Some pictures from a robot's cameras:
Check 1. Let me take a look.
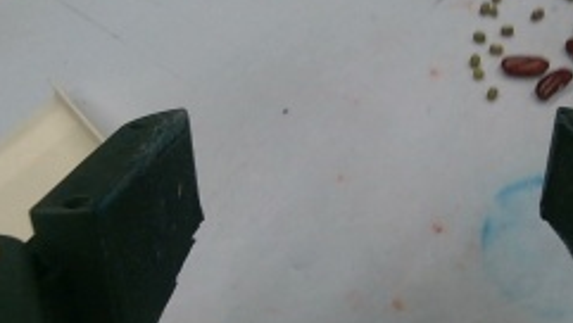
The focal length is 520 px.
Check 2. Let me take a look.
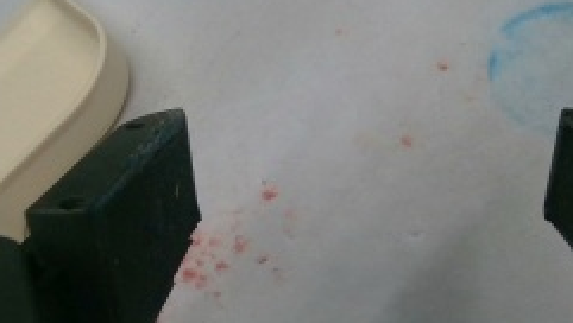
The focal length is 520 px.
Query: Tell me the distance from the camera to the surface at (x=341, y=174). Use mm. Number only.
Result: 158
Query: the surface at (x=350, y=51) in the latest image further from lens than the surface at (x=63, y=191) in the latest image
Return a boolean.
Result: True
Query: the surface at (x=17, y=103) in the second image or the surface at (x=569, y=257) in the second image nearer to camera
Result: surface at (x=569, y=257) in the second image
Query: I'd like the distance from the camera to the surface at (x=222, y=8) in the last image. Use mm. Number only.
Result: 213
